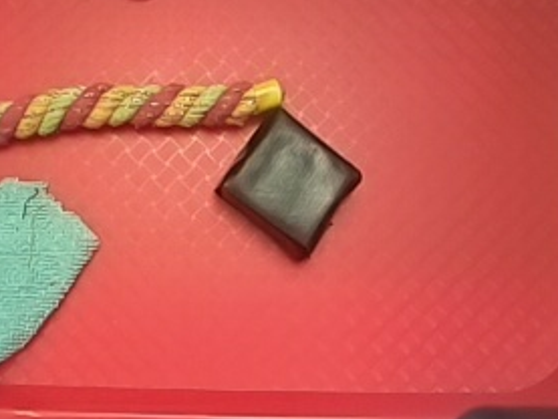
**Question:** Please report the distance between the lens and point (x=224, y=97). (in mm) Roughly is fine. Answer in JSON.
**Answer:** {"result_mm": 277}

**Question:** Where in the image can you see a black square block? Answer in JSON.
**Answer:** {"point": [291, 184]}

